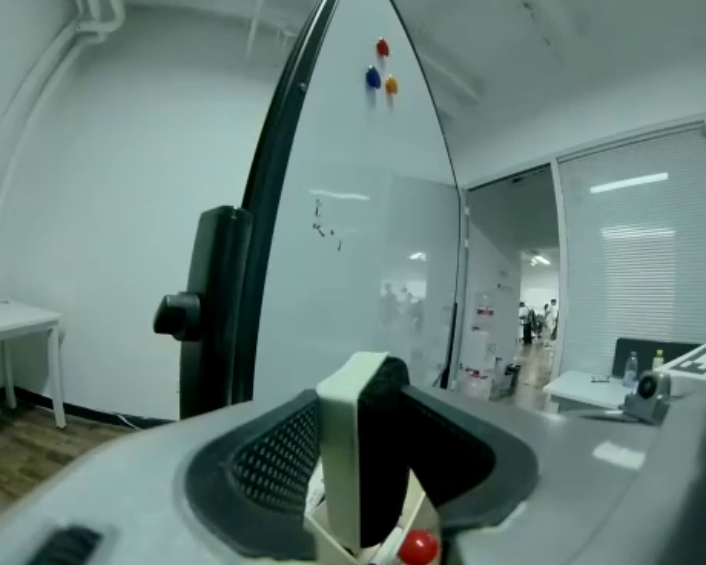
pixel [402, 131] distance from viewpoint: 33 centimetres
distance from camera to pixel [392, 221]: 31 centimetres
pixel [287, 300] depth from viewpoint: 15 centimetres
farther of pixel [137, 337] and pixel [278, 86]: pixel [137, 337]
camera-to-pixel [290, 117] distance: 14 centimetres
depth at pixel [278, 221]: 14 centimetres
